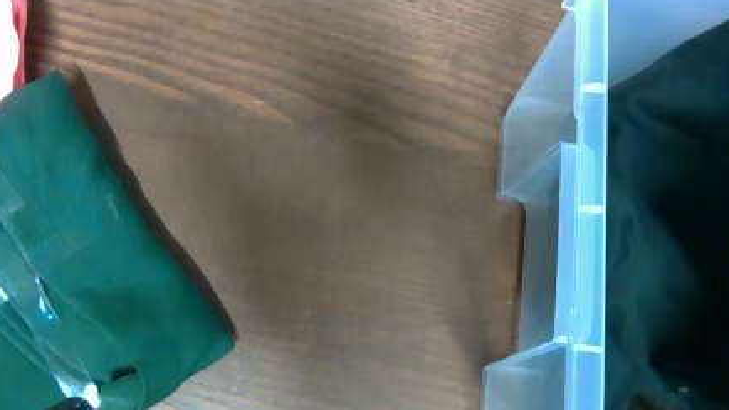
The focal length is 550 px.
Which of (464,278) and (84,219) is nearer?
(84,219)

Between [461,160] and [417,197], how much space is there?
0.039 meters

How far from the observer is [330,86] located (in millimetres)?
348

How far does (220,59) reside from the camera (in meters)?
0.342

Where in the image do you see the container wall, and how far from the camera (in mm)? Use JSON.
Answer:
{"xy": [588, 180], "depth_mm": 200}

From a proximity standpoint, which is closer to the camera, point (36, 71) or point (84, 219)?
point (84, 219)

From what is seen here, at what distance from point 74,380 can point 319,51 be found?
236mm

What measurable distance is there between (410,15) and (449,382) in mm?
238

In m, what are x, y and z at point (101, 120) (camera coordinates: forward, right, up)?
(0.318, -0.155, 0.050)

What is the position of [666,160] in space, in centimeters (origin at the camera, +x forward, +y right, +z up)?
(27.2, 14.8, 2.2)

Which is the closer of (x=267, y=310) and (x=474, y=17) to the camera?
(x=267, y=310)

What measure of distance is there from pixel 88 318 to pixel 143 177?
96 mm

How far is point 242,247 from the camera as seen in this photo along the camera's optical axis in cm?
30.8

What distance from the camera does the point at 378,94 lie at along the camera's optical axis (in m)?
0.352

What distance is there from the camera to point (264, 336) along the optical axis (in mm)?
296

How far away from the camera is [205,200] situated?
313 mm

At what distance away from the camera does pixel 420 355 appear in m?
0.307

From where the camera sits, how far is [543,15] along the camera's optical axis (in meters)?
0.392

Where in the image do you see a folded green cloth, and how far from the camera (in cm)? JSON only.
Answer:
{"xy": [7, 279], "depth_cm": 23.9}
